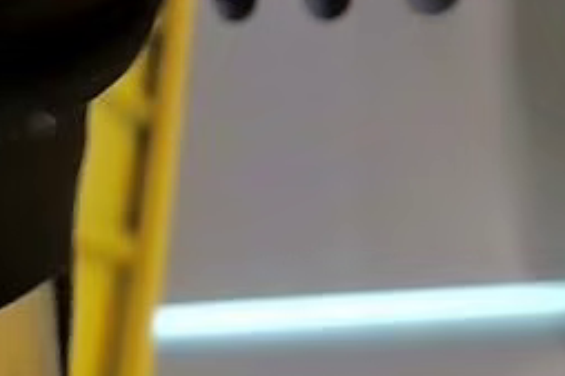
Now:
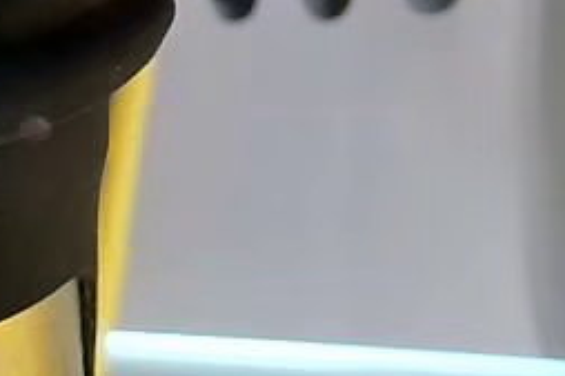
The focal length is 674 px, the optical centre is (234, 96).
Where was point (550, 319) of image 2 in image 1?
[543, 256]
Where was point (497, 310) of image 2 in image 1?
[495, 254]
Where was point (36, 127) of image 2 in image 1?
on the gripper
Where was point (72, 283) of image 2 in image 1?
on the gripper
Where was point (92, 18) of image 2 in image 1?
on the gripper
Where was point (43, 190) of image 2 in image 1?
on the gripper
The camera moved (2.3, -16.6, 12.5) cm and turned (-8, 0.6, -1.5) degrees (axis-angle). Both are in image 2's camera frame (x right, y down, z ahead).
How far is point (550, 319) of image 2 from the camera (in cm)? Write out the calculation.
Same point in image 1: (543, 256)
Lens distortion: small
Without the rotation = (543, 256) rotated by (8, -0.6, 1.5) degrees = (524, 166)
Parallax in y = 166 − 319 = -153 px
Pixels from centre = 166 − 96 = 70 px
Depth = (focal length × move down − pixels from centre × move ahead) ÷ parallax = (674 × (-16.6) − 70 × 12.5) ÷ (-153) = (-11188.4 − 875) ÷ (-153) = -12063.4 ÷ (-153) = 78.8 cm
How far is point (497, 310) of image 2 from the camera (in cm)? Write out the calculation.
Same point in image 1: (495, 254)
Lens distortion: small
Without the rotation = (495, 254) rotated by (8, -0.6, 1.5) degrees = (478, 163)
Parallax in y = 163 − 310 = -147 px
Pixels from centre = 163 − 96 = 67 px
Depth = (focal length × move down − pixels from centre × move ahead) ÷ parallax = (674 × (-16.6) − 67 × 12.5) ÷ (-147) = (-11188.4 − 837.5) ÷ (-147) = -12025.9 ÷ (-147) = 81.8 cm
